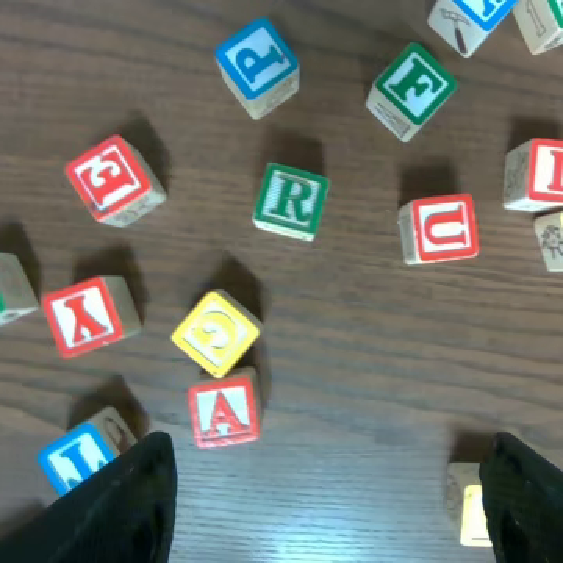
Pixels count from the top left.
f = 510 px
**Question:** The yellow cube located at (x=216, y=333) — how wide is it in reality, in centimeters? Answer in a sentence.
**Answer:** The real-world width of the yellow cube located at (x=216, y=333) is close to 3.0 centimetres.

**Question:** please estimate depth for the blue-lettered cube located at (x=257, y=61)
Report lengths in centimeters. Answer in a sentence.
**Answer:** In camera coordinates, the blue-lettered cube located at (x=257, y=61) has a depth of 23.4 centimetres.

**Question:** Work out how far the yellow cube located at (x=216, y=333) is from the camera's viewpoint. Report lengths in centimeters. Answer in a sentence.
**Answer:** In camera coordinates, the yellow cube located at (x=216, y=333) has a depth of 23.4 centimetres.

